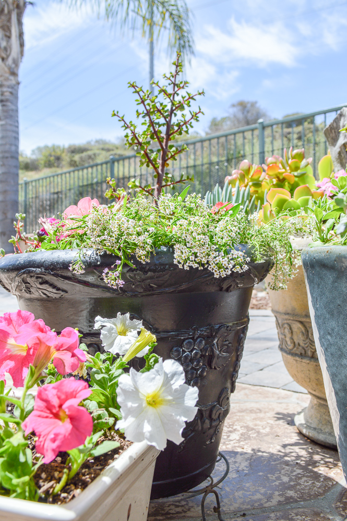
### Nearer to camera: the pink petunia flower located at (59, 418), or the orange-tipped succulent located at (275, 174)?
The pink petunia flower

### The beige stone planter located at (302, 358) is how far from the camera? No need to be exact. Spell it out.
Thirty-eight inches

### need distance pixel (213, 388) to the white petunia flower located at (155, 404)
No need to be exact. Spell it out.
Eleven inches

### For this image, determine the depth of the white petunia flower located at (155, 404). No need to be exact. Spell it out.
Nineteen inches

